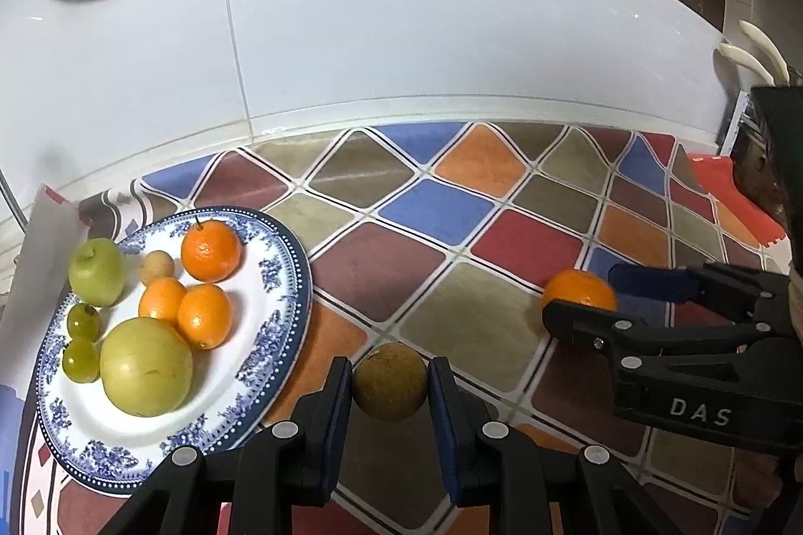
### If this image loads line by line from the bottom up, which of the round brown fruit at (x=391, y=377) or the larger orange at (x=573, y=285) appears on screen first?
The round brown fruit

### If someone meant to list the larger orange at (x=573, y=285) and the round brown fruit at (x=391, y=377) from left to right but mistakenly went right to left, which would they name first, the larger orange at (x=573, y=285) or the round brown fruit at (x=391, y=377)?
The larger orange

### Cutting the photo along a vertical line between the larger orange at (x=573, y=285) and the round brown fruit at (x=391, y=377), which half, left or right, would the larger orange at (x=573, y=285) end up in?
Right

